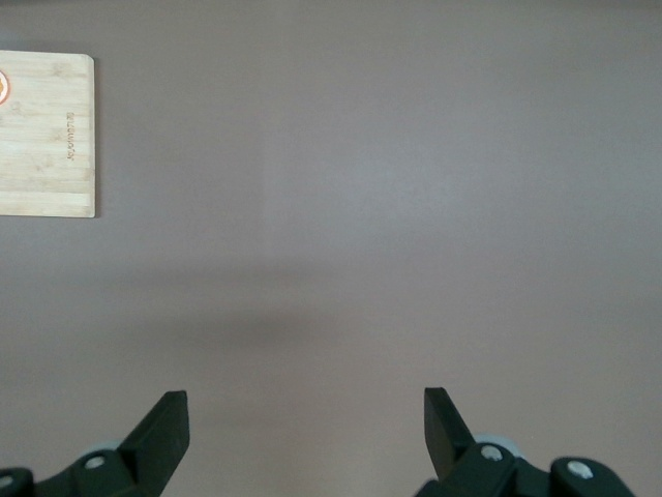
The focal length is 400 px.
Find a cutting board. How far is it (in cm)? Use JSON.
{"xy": [47, 88], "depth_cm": 58.2}
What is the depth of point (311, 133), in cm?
60.6
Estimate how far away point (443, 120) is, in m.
0.606
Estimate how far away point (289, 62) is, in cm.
59.8
